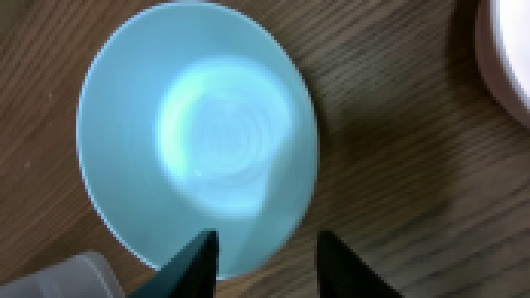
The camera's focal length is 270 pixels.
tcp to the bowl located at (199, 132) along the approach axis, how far approximately 8.1 centimeters
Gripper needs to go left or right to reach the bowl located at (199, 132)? left
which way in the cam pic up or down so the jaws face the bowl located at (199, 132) up
